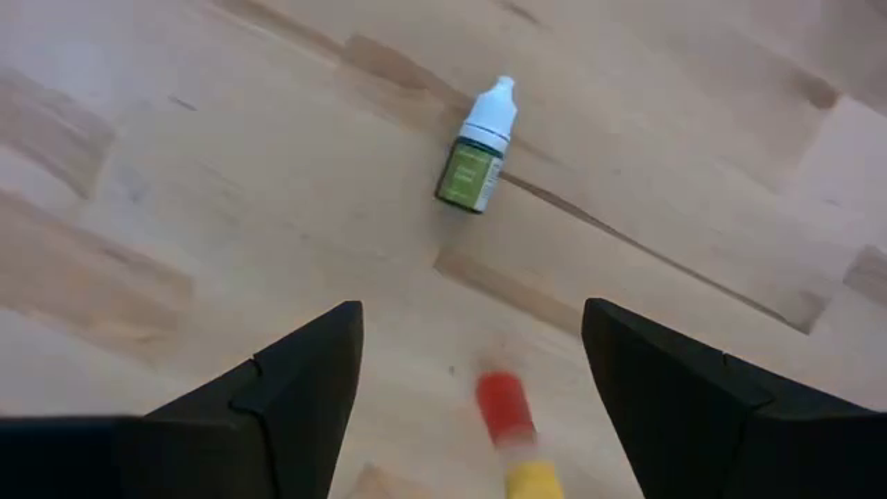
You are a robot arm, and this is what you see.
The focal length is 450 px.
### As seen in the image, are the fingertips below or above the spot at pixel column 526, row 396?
above

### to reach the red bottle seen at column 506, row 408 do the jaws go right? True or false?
true

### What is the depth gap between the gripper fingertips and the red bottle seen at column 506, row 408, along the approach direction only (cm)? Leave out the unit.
4.0

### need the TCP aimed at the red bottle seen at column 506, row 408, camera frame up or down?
down

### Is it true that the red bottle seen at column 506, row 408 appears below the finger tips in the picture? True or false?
true

